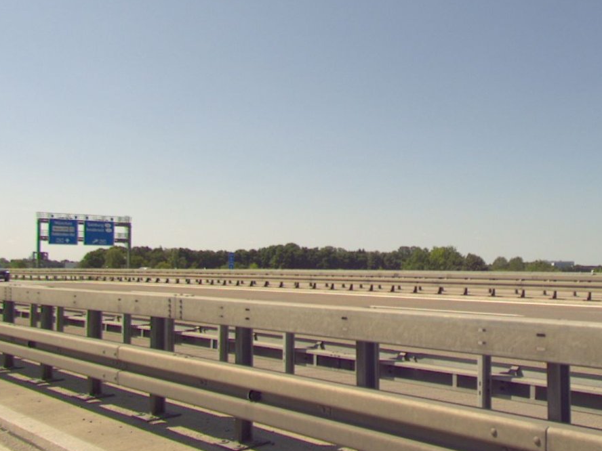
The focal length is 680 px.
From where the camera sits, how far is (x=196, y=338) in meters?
9.10

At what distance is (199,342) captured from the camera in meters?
9.46

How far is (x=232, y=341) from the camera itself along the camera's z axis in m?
8.39

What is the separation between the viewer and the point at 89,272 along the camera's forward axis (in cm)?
5963

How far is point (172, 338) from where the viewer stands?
9491 mm

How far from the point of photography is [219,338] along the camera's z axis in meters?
8.60

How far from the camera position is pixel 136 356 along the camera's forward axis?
1294 centimetres
